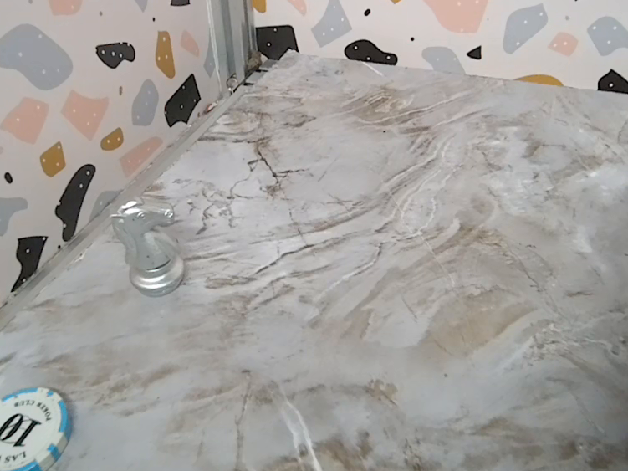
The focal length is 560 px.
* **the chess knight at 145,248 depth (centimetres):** 27.6
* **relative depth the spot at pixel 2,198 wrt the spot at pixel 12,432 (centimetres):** 11.3
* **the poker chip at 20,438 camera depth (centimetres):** 22.3
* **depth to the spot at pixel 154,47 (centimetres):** 44.6
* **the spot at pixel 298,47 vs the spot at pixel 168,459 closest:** spot at pixel 168,459
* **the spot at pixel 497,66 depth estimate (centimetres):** 48.4
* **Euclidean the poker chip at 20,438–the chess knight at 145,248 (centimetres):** 9.6
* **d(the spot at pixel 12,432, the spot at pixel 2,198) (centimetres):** 16.6
